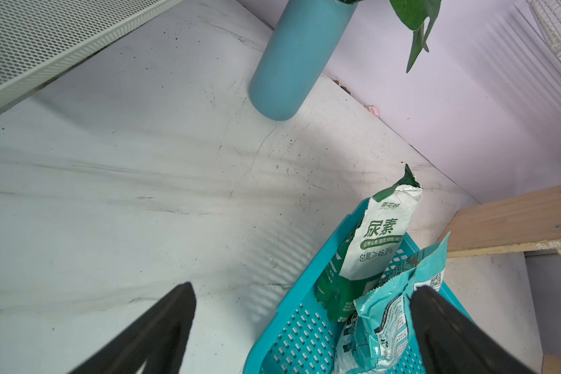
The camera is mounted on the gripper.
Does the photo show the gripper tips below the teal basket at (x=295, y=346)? No.
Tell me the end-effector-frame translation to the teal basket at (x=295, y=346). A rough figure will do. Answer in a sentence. Shift 1 cm left, 24 cm down and 11 cm forward.
